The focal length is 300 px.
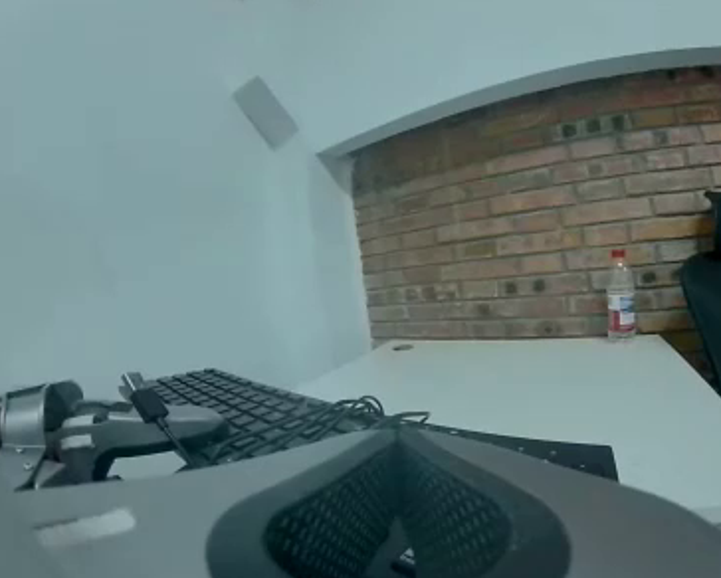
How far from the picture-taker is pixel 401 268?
3.561ft

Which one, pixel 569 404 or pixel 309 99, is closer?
pixel 569 404

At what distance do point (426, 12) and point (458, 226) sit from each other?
2.322 feet

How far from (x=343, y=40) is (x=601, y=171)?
0.96 m

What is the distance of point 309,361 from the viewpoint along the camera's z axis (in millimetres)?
1080

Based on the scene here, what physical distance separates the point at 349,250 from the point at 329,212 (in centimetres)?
16.4

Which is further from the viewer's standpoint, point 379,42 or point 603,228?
point 379,42

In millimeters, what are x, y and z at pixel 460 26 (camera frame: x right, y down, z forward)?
(266, -774, 678)

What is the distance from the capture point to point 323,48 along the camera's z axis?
95.6 centimetres

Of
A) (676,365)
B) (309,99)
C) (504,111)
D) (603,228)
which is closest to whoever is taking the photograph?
(676,365)

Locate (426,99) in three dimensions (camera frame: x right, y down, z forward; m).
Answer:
(0.182, -0.560, 0.781)

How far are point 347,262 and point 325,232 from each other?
144mm

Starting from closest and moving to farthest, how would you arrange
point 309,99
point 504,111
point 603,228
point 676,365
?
point 676,365, point 603,228, point 504,111, point 309,99

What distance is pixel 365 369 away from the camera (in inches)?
33.17

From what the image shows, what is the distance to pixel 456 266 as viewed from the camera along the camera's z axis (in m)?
0.95

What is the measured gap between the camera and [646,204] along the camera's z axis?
1.905ft

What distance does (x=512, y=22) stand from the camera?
0.59 metres

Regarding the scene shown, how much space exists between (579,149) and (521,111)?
8.49 inches

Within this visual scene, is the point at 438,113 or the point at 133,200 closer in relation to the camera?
the point at 133,200

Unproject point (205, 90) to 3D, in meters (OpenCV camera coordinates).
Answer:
(-0.558, -0.683, 0.894)

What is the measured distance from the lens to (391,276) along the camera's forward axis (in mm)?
1116

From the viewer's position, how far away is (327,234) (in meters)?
1.10

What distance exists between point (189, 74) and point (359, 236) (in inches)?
34.10
